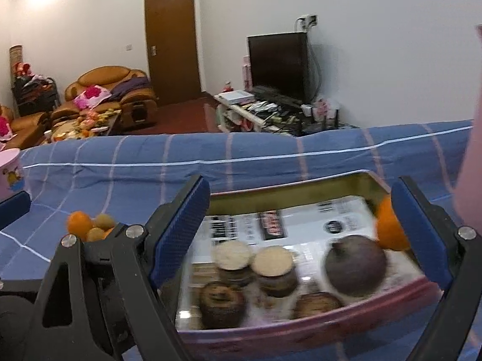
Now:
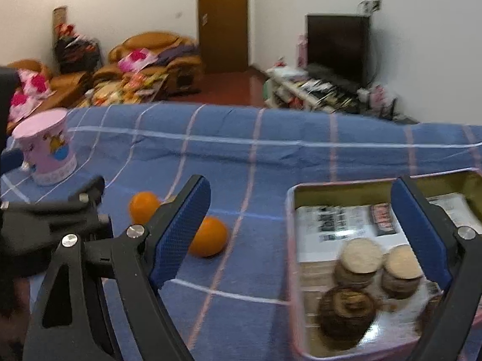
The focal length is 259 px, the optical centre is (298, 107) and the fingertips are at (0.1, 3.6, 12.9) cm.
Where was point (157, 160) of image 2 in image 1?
[92, 186]
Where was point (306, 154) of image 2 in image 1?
[206, 170]
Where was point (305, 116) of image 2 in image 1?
[206, 137]
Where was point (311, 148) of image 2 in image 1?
[209, 165]
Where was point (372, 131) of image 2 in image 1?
[264, 145]
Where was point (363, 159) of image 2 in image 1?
[256, 171]
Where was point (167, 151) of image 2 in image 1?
[99, 178]
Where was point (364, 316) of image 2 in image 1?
[229, 307]
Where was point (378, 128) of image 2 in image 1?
[271, 142]
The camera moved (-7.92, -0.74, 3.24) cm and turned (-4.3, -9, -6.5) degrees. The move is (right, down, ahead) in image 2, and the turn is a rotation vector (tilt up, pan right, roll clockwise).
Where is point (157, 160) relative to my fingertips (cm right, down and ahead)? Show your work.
Same point in image 1: (92, 186)
Lens distortion: too large to triangulate
Depth: about 28.7 cm
Right of the camera: about -17.8 cm
Down from the camera: about 6.6 cm
From the fingertips = (right, down, depth) - fingertips = (-17.8, 6.6, 28.7) - (0.1, 3.6, 12.9) = (-17.9, 3.0, 15.8) cm
Between the fingers? no
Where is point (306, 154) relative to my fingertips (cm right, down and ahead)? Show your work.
Same point in image 1: (206, 170)
Lens distortion: too large to triangulate
Depth: about 27.7 cm
Right of the camera = (x - centre x) * depth / focal length = (306 - 298) * 27.7 / 259 = 0.9 cm
Down from the camera = (y - centre y) * depth / focal length = (154 - 107) * 27.7 / 259 = 5.0 cm
From the fingertips = (right, down, depth) - fingertips = (0.9, 5.0, 27.7) - (0.1, 3.6, 12.9) = (0.8, 1.4, 14.8) cm
Between the fingers? no
